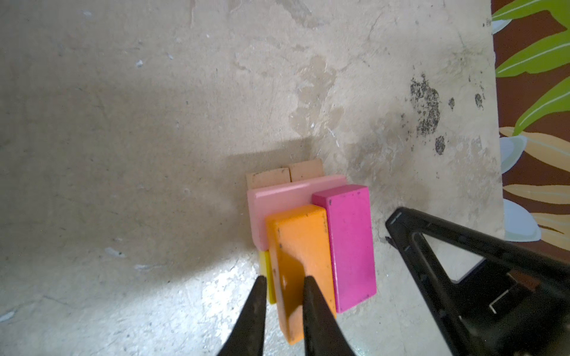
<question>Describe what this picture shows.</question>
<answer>A few colourful blocks sit together on a worn grey surface, with black gripper parts at the bottom edge and a black frame-like object on the right.</answer>
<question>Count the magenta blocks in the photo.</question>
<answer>There is one magenta block.</answer>
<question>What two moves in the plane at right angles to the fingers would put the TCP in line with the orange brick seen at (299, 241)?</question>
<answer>Right 8 millimeters, up 20 millimeters</answer>
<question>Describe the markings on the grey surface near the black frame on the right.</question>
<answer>The grey surface has a cluster of dark, speckled smudges there.</answer>
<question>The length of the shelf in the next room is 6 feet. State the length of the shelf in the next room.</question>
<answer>6 feet.</answer>
